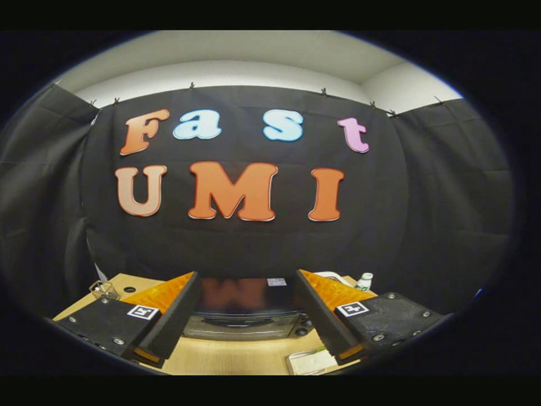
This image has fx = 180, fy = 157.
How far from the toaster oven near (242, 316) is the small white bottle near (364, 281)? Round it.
I'd say 0.51 meters.
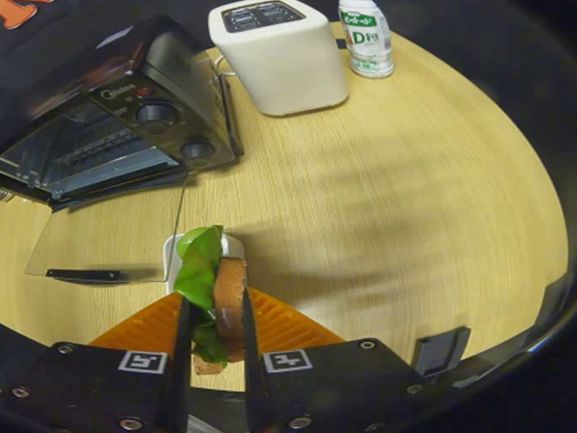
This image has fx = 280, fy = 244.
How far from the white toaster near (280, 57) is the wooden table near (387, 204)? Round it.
I'd say 0.22 meters.
